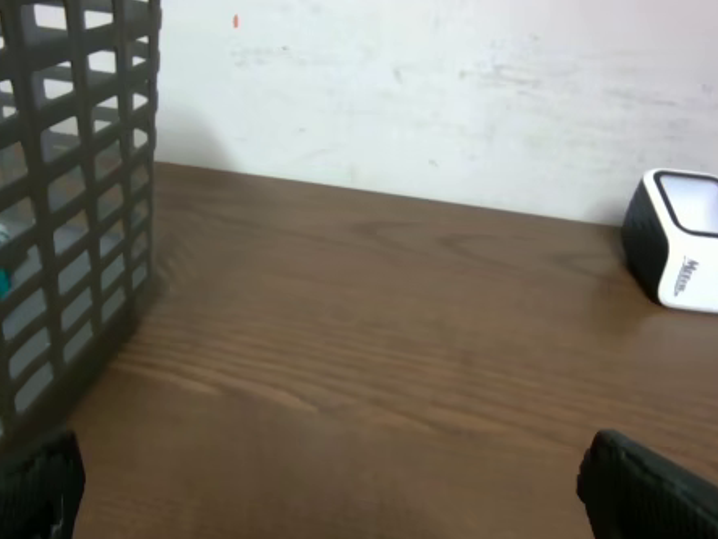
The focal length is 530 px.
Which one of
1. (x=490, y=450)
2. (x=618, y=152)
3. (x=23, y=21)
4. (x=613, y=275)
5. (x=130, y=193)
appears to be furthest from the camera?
(x=618, y=152)

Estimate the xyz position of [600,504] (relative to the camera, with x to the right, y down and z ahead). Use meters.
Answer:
(0.042, 0.041, 0.093)

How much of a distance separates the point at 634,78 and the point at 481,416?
39.3 cm

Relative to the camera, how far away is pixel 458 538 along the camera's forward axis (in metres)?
0.261

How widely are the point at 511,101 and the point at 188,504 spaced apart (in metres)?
0.478

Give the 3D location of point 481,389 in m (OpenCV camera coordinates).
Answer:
(0.080, 0.080, 0.354)

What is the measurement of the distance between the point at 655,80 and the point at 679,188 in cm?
11.8

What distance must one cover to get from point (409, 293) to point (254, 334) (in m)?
0.137

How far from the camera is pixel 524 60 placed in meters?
0.530

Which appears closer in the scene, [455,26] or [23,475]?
[23,475]

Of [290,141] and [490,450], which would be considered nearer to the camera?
[490,450]

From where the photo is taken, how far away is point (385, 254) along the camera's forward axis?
49.2cm

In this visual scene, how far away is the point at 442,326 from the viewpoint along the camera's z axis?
409mm

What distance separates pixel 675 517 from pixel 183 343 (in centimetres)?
32.6

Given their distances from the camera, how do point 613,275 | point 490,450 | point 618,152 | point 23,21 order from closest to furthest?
point 23,21, point 490,450, point 613,275, point 618,152

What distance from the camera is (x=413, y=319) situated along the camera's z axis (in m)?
0.413

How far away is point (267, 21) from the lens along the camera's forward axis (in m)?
0.531

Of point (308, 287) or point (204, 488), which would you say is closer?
point (204, 488)

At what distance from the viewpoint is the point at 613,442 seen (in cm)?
9.0

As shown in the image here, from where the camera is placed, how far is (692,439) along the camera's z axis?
1.117 feet

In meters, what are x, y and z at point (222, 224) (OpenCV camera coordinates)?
(-0.133, -0.044, 0.504)

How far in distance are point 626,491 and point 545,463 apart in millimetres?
245

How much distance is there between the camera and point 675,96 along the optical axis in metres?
0.535
